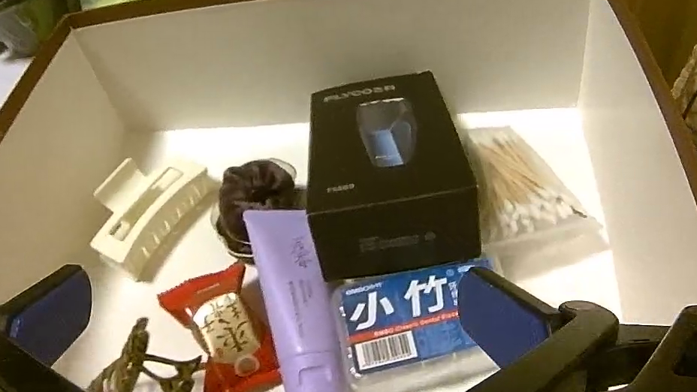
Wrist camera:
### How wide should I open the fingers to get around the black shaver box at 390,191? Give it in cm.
Maybe 7.7 cm.

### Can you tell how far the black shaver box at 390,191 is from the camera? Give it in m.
That's 0.249 m.

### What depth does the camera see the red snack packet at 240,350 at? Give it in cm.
26.5 cm, roughly.

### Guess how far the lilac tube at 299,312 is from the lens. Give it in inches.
Somewhere near 10.4 in.

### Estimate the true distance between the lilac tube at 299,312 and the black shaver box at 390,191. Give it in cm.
Roughly 7.4 cm in a straight line.

